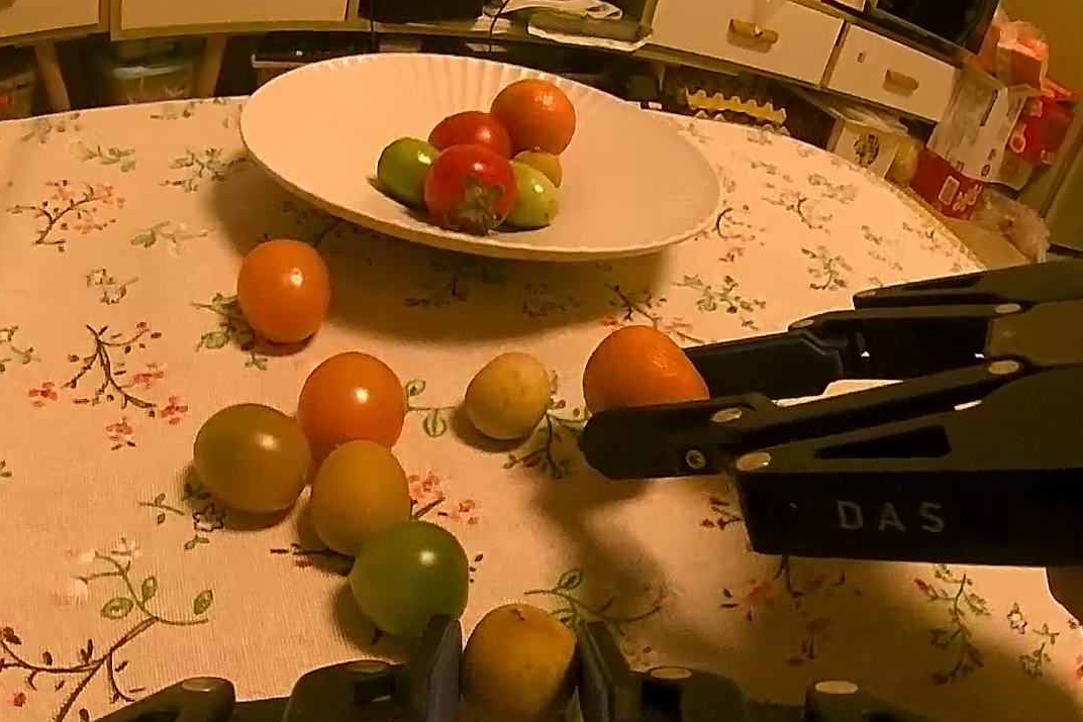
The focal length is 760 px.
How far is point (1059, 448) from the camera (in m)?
0.097
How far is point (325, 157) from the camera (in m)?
0.299
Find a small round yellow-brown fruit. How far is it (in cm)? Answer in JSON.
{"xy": [519, 649], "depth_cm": 13.5}
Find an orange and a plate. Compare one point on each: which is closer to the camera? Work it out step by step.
Orange: pixel (637, 368), depth ≈ 19.3 cm
Plate: pixel (637, 190), depth ≈ 32.5 cm
Compare the depths: 19.3 < 32.5
Closer to the camera: orange
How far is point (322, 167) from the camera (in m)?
0.290
